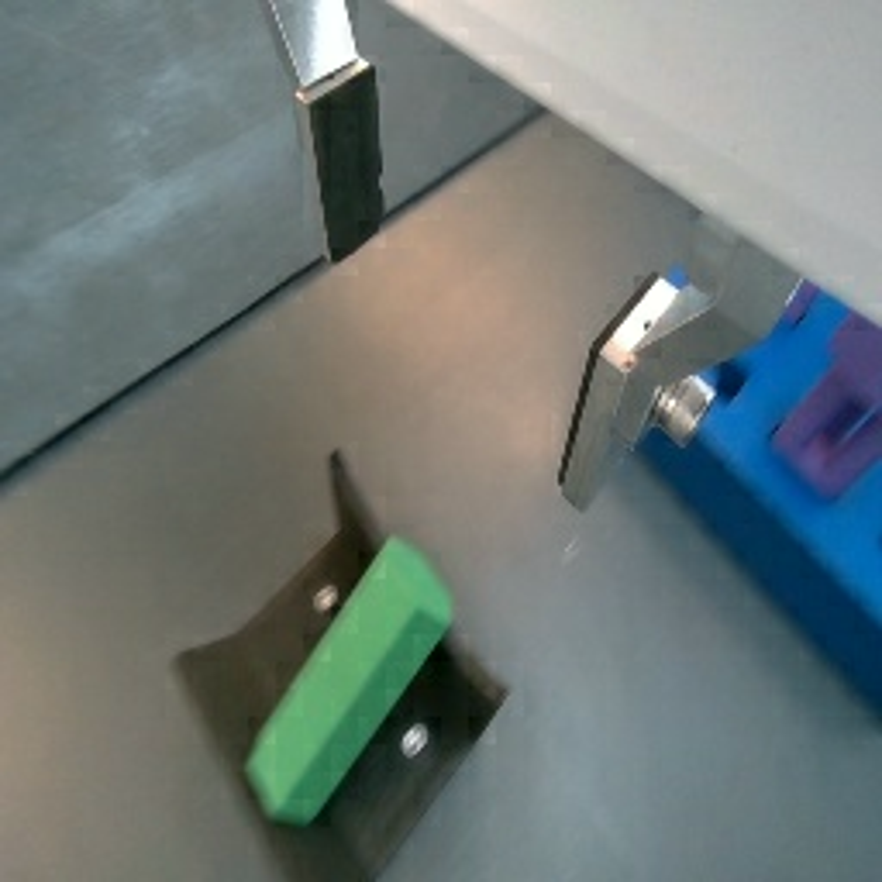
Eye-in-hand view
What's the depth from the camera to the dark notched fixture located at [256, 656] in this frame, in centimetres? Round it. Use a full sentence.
The dark notched fixture located at [256, 656] sits 29cm from the camera.
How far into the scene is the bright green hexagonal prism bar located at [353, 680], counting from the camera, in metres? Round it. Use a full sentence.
The bright green hexagonal prism bar located at [353, 680] sits 0.23m from the camera.
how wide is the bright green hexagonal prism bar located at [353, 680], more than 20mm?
yes
